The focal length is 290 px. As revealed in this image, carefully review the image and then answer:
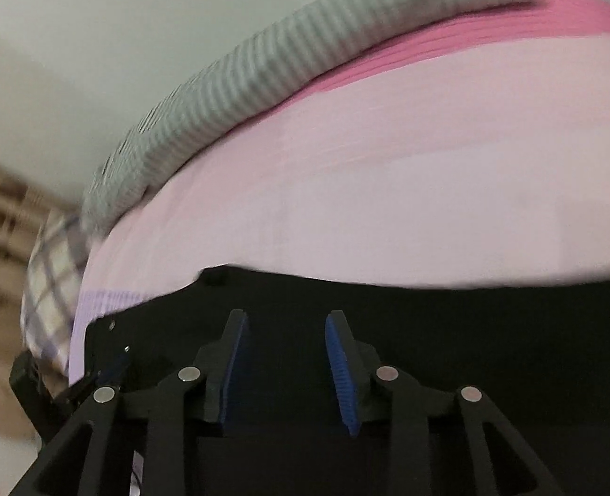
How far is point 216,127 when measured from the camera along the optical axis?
0.366 meters

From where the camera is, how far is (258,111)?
350 mm

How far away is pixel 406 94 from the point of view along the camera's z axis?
230 mm

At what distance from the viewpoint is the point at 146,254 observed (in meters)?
0.417

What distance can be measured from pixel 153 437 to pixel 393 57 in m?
0.355

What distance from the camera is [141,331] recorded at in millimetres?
284

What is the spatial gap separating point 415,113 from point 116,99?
0.622 meters

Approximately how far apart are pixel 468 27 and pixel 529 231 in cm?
24.2

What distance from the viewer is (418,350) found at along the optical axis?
0.143 meters

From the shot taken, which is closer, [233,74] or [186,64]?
[233,74]

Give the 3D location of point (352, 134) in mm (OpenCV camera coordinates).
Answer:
(46, -106, 251)

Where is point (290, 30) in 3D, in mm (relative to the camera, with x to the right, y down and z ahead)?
(-13, -256, 268)

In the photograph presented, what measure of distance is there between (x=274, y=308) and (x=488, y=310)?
0.150 meters

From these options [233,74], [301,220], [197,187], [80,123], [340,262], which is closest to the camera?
[340,262]

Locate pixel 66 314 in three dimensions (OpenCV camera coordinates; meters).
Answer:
(-0.670, 0.193, 0.587)

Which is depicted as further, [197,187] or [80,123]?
[80,123]

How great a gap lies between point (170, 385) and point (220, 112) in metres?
0.360

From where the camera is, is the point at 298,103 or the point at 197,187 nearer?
the point at 298,103

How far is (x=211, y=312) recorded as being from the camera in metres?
0.245

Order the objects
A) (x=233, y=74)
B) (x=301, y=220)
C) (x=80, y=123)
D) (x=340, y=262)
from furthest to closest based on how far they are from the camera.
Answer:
(x=80, y=123), (x=233, y=74), (x=301, y=220), (x=340, y=262)

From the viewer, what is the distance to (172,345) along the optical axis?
247mm

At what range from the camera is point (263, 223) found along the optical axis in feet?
0.909

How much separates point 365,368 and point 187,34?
539 millimetres
